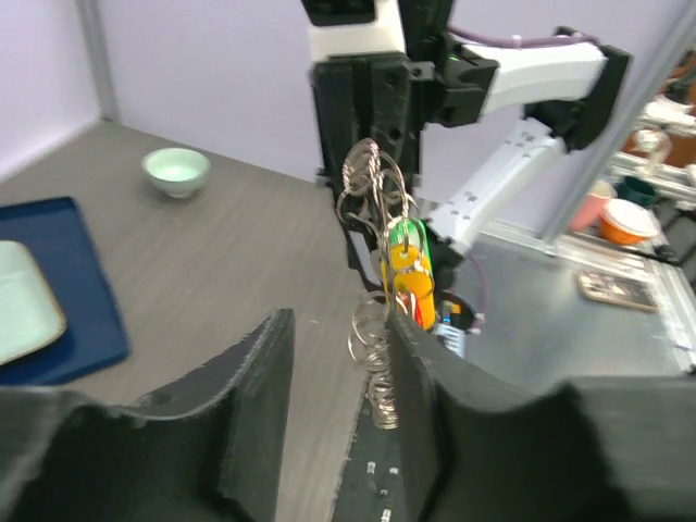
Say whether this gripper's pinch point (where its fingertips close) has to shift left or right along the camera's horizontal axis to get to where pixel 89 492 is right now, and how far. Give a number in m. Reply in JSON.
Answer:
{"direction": "left", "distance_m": 0.019}

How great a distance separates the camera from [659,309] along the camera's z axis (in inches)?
31.22

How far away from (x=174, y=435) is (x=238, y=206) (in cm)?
78.1

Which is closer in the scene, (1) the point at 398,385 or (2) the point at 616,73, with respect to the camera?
(1) the point at 398,385

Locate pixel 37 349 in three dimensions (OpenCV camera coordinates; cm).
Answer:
(-38.2, 10.6, 51.7)

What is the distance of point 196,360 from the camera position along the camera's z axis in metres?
0.55

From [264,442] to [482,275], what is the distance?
2.405ft

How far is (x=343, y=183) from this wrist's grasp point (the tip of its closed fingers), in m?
0.14

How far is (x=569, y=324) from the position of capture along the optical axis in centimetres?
72.5

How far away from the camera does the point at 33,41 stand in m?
0.75

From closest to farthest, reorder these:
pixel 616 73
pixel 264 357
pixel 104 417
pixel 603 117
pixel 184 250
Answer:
pixel 104 417
pixel 264 357
pixel 616 73
pixel 603 117
pixel 184 250

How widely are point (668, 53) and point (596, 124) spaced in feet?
0.77

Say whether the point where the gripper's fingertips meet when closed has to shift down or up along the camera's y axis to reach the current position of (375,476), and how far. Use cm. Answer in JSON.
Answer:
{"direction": "down", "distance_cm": 22.6}

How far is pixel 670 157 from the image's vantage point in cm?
122.7

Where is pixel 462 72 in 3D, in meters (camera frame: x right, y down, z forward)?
(0.097, -0.163, 0.362)

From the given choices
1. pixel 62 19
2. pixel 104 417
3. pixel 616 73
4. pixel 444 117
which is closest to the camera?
pixel 104 417

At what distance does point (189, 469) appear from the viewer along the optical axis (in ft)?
0.18

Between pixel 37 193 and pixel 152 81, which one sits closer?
pixel 37 193

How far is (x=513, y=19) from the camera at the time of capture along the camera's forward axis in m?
0.66

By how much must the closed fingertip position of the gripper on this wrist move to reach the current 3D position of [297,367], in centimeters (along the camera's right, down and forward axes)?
(-6.6, 12.1, 42.2)

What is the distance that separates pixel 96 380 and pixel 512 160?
0.59 metres

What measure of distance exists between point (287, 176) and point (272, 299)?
34.4 centimetres

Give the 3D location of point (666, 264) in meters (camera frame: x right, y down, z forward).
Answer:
(0.686, 0.003, 0.912)

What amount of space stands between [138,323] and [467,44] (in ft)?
1.71

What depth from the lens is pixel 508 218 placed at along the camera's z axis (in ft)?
2.92

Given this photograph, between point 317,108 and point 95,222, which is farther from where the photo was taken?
point 95,222

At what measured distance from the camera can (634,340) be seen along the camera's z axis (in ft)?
2.37
